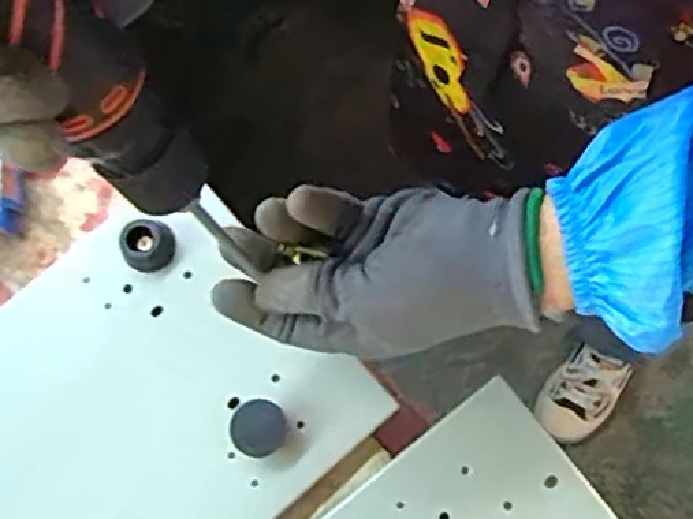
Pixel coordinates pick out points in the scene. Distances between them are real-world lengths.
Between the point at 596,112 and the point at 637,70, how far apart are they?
82mm

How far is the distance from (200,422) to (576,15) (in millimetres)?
303

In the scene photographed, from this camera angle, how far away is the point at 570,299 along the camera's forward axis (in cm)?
35.6

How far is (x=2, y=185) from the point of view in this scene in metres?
0.49

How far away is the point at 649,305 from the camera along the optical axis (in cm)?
32.9

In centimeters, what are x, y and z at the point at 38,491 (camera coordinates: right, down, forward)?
(-17.1, 13.1, 47.6)

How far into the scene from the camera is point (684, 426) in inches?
48.33

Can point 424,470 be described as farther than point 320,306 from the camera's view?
Yes

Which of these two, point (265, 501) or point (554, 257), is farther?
point (265, 501)

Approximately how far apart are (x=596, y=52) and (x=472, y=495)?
25.4cm

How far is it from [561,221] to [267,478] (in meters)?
0.22

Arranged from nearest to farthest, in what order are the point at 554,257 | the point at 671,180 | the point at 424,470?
the point at 671,180, the point at 554,257, the point at 424,470

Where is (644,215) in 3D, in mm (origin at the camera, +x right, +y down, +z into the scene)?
(120, -18, 321)

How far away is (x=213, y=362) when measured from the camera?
1.578 ft

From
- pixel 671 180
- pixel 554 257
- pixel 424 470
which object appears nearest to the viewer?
pixel 671 180

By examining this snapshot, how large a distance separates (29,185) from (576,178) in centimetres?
33.8

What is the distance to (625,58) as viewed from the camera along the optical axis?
425 millimetres

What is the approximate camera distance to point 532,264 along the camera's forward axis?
14.22 inches

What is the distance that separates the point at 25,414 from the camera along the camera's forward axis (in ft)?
1.59

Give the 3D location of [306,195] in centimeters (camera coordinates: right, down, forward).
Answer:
(-1.7, -2.9, 38.0)

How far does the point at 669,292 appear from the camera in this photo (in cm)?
32.2

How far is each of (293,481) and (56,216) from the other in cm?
22.2
